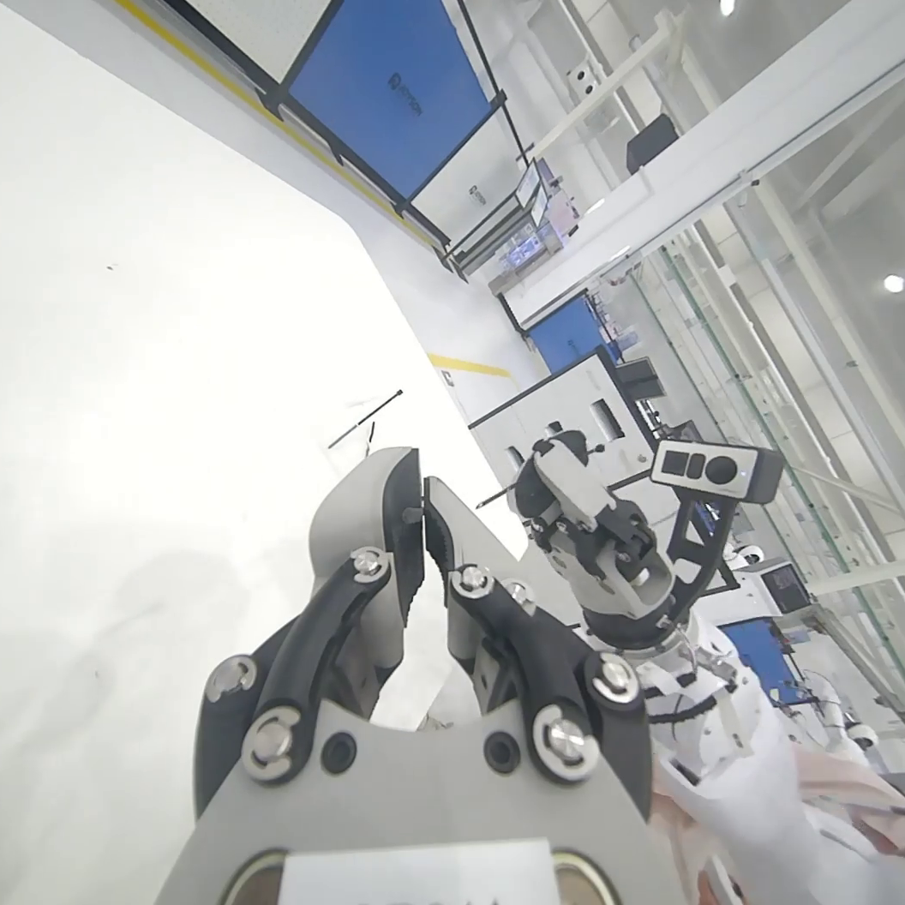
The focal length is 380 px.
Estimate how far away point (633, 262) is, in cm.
270.8
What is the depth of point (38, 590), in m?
0.152
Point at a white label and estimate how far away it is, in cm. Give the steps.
Pixel: (478, 872)
Edges: (284, 872), (553, 872)
Apparent size = 553 - 284 = 269 px
Actual size ~ 3.2 cm
Depth = focal length * actual size / apparent size = 380 * 3.2 / 269 = 4.5 cm
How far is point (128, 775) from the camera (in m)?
0.151
